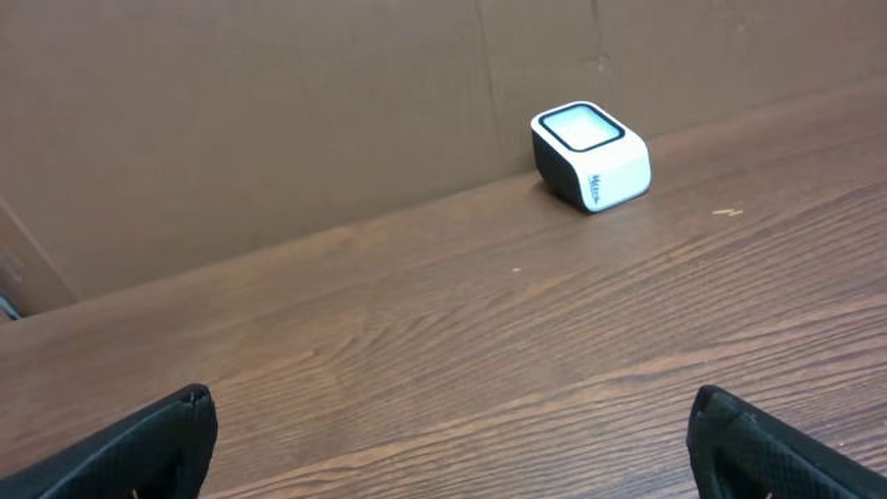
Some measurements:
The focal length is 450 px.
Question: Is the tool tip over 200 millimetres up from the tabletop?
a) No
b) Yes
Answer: a

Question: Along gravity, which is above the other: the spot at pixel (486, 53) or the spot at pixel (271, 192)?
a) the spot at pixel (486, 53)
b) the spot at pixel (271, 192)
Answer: a

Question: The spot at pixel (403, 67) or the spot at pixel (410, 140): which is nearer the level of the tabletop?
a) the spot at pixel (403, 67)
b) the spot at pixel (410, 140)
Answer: b

